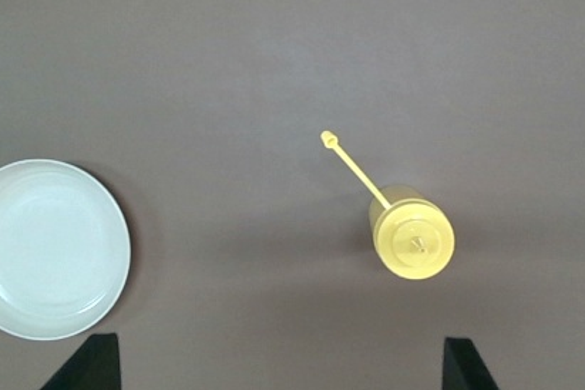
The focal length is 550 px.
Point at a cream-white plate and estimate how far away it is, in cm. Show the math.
Location: (41, 248)
Edges: (41, 160), (41, 340)
Span in the image = 340 - 160 = 180 px
True span ~ 19.8 cm
Depth = focal length * true span / span in the image = 550 * 19.8 / 180 = 60.5 cm
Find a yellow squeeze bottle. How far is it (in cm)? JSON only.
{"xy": [412, 238], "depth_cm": 42.9}
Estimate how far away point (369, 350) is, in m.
0.605
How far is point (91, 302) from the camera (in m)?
0.606
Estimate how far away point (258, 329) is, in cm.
60.9
